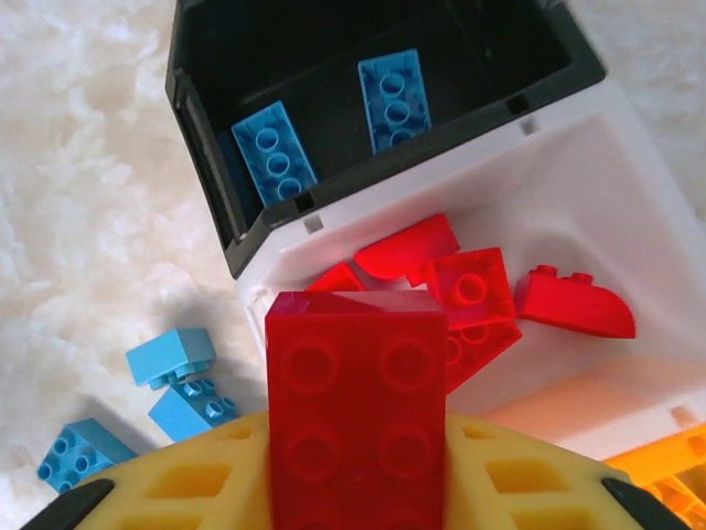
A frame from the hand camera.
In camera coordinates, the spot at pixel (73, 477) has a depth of 9.2 inches.
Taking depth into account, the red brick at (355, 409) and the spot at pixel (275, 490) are 0.9 inches apart.
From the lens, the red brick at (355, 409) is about 3.0 inches away.
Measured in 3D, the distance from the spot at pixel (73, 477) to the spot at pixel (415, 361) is 9.8 inches.
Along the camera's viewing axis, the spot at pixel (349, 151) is 9.9 inches out.
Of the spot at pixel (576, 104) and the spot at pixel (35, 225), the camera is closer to the spot at pixel (576, 104).
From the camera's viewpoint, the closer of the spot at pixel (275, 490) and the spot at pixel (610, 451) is the spot at pixel (275, 490).
